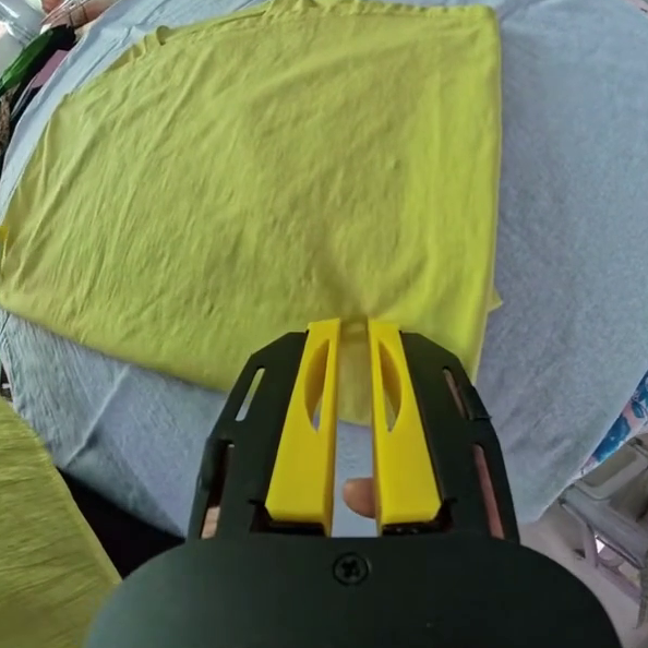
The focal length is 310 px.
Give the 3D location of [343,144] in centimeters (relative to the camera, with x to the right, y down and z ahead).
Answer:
(1.2, -14.4, 22.3)

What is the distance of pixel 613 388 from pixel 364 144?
0.278m

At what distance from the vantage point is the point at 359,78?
0.740ft

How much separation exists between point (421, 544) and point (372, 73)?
1.059ft

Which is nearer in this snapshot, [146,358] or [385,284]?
[385,284]

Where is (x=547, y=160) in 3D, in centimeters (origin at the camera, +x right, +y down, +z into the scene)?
(18.1, -14.1, 19.1)

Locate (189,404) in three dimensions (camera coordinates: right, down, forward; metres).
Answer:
(-0.115, 0.066, 0.242)

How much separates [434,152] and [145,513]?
1.394 feet

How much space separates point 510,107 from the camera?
0.200 metres

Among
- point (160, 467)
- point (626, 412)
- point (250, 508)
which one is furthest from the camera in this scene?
point (160, 467)

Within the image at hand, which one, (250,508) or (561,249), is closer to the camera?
(250,508)

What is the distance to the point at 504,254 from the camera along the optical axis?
0.641 ft

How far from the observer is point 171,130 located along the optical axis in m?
0.276

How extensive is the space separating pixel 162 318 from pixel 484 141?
0.294 metres

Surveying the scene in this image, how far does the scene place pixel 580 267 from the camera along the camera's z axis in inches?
7.12

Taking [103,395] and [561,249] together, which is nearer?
[561,249]

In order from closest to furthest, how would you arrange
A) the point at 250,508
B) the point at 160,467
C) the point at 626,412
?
the point at 250,508
the point at 626,412
the point at 160,467

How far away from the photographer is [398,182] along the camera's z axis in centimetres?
20.8

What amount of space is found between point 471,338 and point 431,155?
139 mm

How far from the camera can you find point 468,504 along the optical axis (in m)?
0.055

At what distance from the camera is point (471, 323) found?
0.173 m

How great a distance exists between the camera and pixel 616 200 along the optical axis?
0.174 meters

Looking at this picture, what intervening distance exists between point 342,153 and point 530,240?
0.161 metres
